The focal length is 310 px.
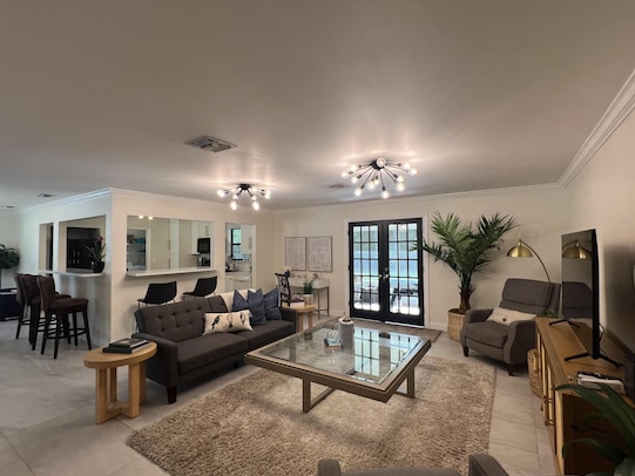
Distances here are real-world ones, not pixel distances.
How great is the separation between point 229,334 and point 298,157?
2.21 metres

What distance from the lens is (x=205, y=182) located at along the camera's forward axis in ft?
13.6

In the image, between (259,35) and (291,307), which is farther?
(291,307)

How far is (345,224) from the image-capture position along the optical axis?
20.8 feet

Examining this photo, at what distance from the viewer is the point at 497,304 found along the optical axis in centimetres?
489

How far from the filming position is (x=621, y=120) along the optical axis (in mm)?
2062

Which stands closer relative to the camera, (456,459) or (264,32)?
(264,32)

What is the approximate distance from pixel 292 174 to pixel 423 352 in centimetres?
240

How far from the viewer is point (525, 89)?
1.77 m

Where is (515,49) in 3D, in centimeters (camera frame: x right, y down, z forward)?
(92, -88, 142)

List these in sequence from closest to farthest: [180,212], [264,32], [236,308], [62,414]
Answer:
[264,32]
[62,414]
[236,308]
[180,212]

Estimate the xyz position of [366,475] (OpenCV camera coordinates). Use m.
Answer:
(0.22, 1.07, 1.39)

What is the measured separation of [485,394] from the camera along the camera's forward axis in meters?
2.99

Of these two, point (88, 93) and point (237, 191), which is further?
point (237, 191)

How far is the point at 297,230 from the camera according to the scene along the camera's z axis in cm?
711

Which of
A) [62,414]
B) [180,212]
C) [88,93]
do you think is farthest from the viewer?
[180,212]

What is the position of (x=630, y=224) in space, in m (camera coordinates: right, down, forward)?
(2.11, -0.09, 2.04)

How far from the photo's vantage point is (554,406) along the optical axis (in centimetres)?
195

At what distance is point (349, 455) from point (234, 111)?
2.49 metres

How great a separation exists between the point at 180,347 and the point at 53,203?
15.7ft

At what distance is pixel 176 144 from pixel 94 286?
3.60 m

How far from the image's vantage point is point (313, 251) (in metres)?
6.84

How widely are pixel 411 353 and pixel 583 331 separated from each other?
4.42ft
